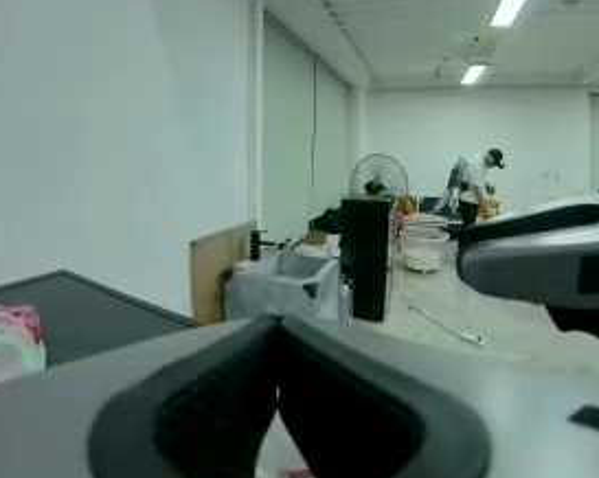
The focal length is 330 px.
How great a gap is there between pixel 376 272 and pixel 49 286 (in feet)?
8.111

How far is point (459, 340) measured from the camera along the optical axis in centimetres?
245.9

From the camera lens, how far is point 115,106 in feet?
3.279

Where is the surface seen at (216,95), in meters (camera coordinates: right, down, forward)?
(-0.431, -0.736, 1.561)

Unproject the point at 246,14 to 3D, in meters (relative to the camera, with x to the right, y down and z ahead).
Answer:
(-0.310, -1.373, 1.703)

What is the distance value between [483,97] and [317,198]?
3.184m

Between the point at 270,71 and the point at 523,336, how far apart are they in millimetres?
2904

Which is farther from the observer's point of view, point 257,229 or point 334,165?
point 334,165

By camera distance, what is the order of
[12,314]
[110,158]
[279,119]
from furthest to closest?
[279,119] > [110,158] > [12,314]

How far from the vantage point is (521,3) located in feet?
5.872

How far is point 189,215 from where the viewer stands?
1.509 meters

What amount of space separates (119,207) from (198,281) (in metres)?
0.635

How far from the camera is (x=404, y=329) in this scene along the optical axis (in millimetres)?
2690

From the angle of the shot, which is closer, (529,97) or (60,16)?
(60,16)

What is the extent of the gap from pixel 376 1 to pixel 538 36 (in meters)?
2.080

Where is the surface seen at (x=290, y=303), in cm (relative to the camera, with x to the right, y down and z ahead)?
(-4.1, 32.2, 167.6)

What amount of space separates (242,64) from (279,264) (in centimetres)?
126.1

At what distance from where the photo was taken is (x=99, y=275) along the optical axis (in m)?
1.076

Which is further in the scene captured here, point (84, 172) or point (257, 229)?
point (257, 229)

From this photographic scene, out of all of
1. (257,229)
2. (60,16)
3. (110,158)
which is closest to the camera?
(60,16)

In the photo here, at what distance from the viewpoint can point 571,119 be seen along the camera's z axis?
4199 mm

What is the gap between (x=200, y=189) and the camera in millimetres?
1565

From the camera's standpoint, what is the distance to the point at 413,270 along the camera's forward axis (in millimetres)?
3952
